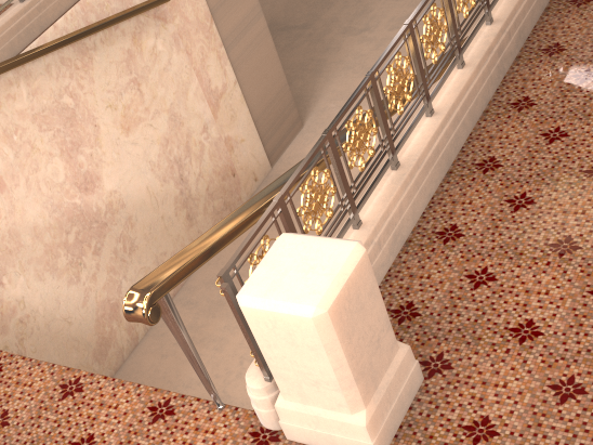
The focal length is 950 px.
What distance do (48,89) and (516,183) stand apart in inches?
188

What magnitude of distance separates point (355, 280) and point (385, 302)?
99 cm

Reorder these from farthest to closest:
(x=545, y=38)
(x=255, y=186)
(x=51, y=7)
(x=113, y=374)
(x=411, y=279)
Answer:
(x=255, y=186) → (x=113, y=374) → (x=51, y=7) → (x=545, y=38) → (x=411, y=279)

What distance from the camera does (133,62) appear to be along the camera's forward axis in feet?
29.7

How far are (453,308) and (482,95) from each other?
1546mm

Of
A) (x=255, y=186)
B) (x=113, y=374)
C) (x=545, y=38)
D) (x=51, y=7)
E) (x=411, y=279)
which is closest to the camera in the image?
(x=411, y=279)

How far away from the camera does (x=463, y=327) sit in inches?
161

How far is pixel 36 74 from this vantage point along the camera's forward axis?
809 cm

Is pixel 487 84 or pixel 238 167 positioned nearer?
pixel 487 84

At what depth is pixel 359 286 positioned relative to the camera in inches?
135

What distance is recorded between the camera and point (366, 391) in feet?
11.7

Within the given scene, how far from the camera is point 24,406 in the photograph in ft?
15.0

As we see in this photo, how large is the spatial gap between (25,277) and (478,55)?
15.0 ft

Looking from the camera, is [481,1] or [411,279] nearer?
[411,279]

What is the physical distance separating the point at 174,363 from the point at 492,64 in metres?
4.82

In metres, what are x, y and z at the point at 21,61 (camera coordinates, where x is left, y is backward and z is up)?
(2.16, -7.69, 1.25)

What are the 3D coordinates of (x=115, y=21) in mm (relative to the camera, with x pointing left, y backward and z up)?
(1570, -8521, 1734)

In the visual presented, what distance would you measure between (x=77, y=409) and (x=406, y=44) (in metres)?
2.34

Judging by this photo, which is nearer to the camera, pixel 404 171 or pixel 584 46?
pixel 404 171

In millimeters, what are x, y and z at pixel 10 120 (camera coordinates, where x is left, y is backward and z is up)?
(2314, -7894, 813)

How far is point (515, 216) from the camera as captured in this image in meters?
4.56

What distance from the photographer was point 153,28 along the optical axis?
9228 millimetres

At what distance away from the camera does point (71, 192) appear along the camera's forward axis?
335 inches
